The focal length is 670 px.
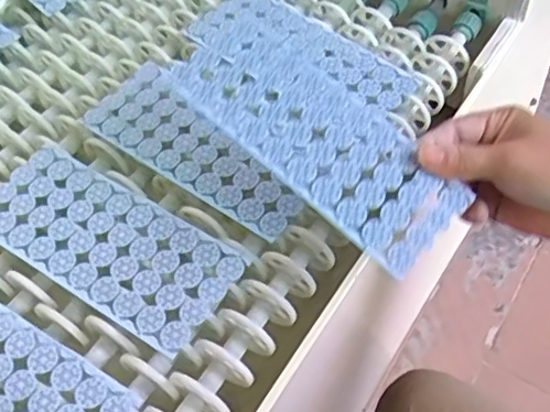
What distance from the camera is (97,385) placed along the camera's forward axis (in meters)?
0.386

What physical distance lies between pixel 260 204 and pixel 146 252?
0.266 feet

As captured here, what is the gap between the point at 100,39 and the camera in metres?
0.598

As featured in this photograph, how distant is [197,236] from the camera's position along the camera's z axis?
0.437 m

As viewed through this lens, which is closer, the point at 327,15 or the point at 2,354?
the point at 2,354

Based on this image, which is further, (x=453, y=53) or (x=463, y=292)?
(x=463, y=292)

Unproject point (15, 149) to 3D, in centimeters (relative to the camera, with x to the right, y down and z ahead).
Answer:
(-19.7, -4.3, 52.1)

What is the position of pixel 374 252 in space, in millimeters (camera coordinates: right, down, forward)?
(55, 26, 371)

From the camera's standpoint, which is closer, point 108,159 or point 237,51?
point 237,51

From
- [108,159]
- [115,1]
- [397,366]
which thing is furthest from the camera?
[397,366]

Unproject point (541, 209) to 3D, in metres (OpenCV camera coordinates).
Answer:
(0.160, 0.002, 0.394)

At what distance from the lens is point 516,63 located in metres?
0.764

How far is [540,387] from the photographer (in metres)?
1.287

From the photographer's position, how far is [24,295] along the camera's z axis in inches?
17.53

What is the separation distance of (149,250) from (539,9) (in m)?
0.514

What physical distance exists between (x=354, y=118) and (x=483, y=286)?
1053 millimetres

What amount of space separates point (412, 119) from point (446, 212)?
13.7 cm

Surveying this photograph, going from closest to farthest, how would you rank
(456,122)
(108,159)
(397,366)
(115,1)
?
1. (456,122)
2. (108,159)
3. (115,1)
4. (397,366)

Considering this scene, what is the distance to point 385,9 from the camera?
23.03 inches

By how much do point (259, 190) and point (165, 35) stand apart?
208mm

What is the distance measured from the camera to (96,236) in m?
0.450

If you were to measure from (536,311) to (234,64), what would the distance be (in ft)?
3.503

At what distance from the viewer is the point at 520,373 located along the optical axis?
1.306 m
